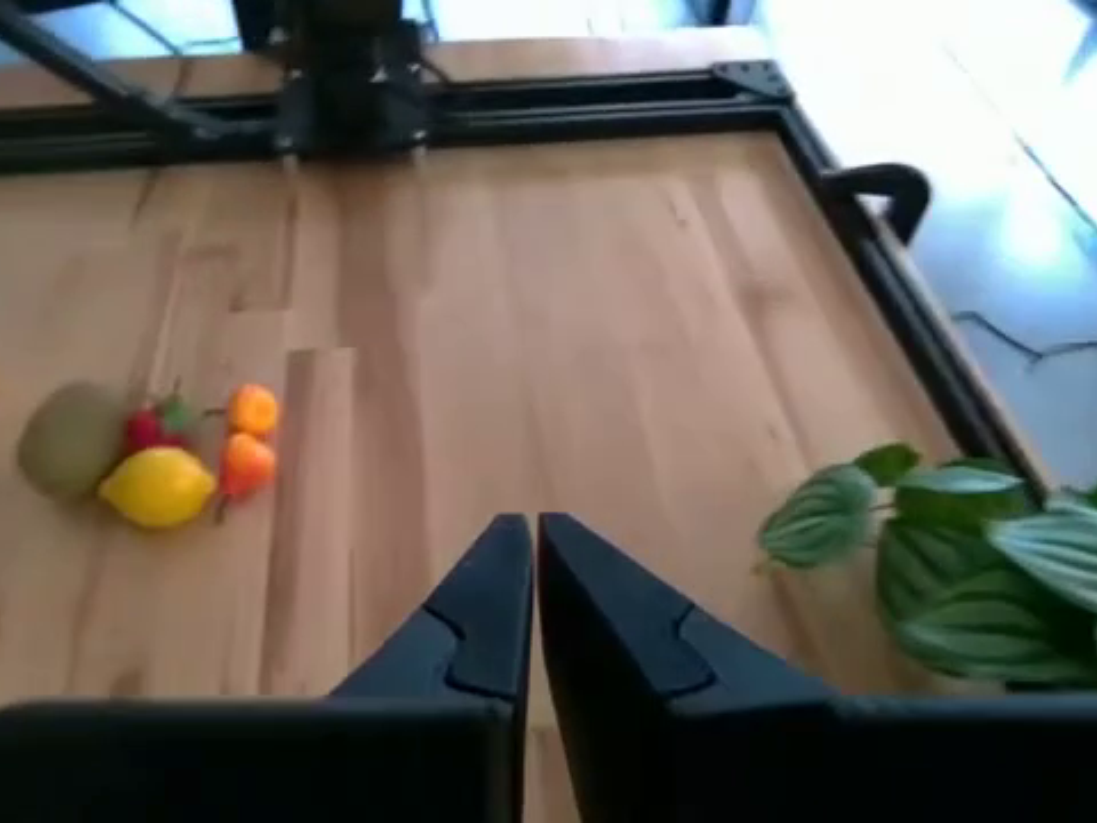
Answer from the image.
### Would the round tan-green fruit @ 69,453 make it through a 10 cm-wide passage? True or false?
true

